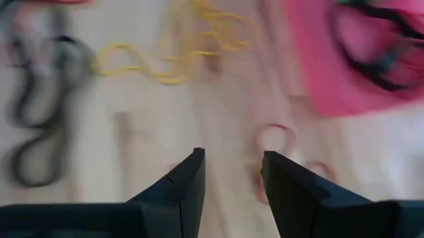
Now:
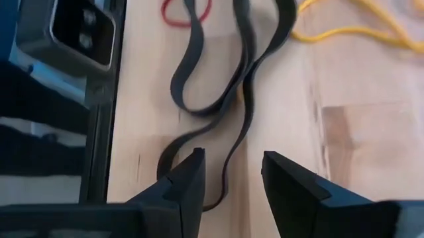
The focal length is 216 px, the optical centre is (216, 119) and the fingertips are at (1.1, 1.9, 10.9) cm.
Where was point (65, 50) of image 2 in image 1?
out of view
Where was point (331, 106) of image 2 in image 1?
[117, 112]
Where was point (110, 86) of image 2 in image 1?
out of view
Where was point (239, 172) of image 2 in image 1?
[66, 161]
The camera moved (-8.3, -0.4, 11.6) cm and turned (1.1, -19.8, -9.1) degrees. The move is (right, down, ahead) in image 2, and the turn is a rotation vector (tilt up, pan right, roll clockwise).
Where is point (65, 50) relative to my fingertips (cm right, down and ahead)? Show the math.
In image 1: out of view, so can't triangulate
Estimated depth: about 11.9 cm
Right of the camera = (x - centre x) * depth / focal length = (65 - 216) * 11.9 / 216 = -8.3 cm
Down from the camera = (y - centre y) * depth / focal length = (50 - 119) * 11.9 / 216 = -3.8 cm
Offset = (right, down, depth) - fingertips = (-8.3, -3.8, 11.9) - (1.1, 1.9, 10.9) = (-9.4, -5.7, 1.0) cm
Between the fingers? no
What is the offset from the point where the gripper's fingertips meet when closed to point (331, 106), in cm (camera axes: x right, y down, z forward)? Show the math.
In image 1: (117, 112)
Lens distortion: small
With the camera's turn undone = (117, 112) rotated by (-1.1, 19.8, 9.1) degrees = (199, 108)
Parallax in x = 199 - 331 = -132 px
Pixels from centre = 199 - 216 = -17 px
Depth = (focal length * move right - pixels from centre * move ahead) / parallax = (216 * (-8.3) - (-17) * 11.6) / (-132) = (-1792.8 - (-197.2)) / (-132) = -1595.6 / (-132) = 12.1 cm
Right of the camera = (x - centre x) * depth / focal length = (331 - 216) * 12.1 / 216 = 6.4 cm
Down from the camera = (y - centre y) * depth / focal length = (106 - 119) * 12.1 / 216 = -0.7 cm
Offset = (right, down, depth) - fingertips = (6.4, -0.7, 12.1) - (1.1, 1.9, 10.9) = (5.3, -2.6, 1.2) cm
Between the fingers? no
